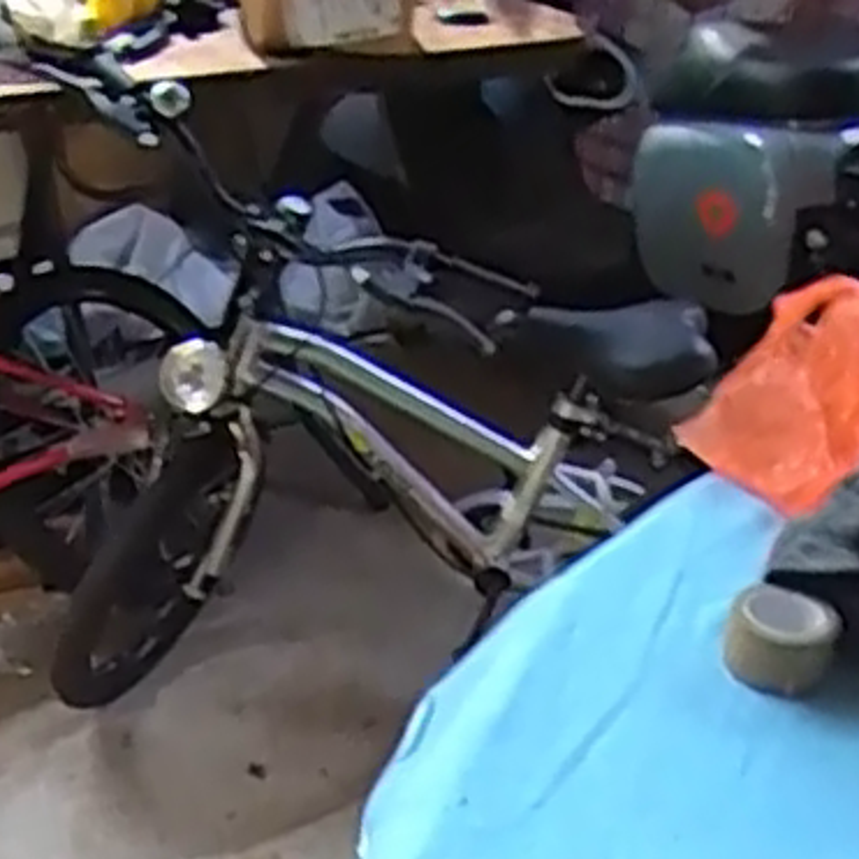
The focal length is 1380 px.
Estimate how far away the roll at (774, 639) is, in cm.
51.5
